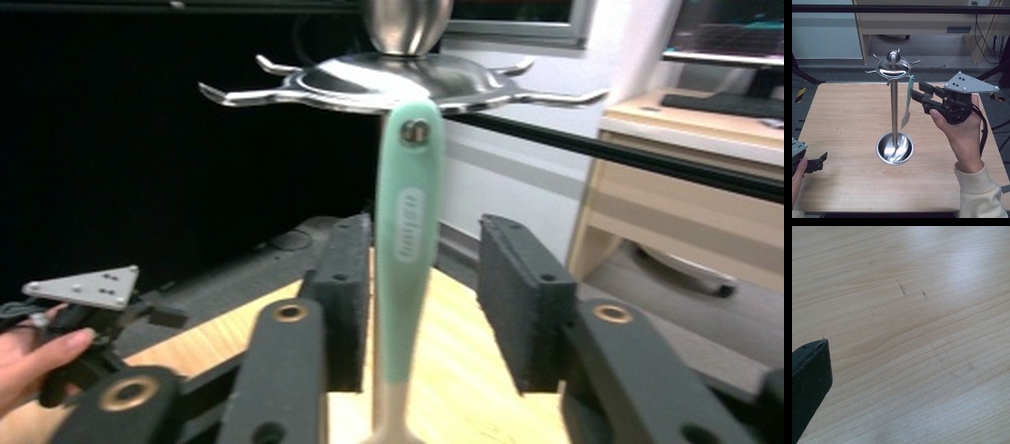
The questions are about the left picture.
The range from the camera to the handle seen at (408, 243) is 0.11 meters.
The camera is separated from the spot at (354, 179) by 1.99 meters.
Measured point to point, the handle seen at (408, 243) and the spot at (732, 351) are 1.77 meters apart.
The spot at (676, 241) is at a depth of 1.29 meters.
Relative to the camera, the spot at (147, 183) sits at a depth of 1.39 meters.
